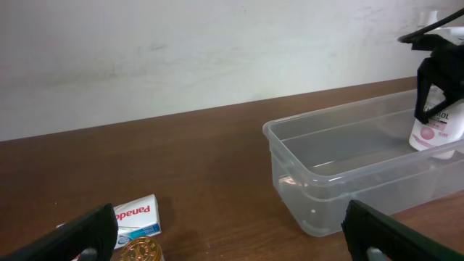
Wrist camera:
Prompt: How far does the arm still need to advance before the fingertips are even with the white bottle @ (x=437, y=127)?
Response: Approximately 24.1 centimetres.

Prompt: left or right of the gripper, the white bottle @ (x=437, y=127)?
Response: Going by the photo, right.

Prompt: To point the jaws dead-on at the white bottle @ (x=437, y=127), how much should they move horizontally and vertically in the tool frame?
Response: Move the gripper 30.3 centimetres to the right and 7.4 centimetres down.

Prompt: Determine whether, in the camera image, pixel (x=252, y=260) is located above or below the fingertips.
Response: In the camera image, pixel (x=252, y=260) is below the fingertips.

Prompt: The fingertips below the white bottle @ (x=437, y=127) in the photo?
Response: Yes.

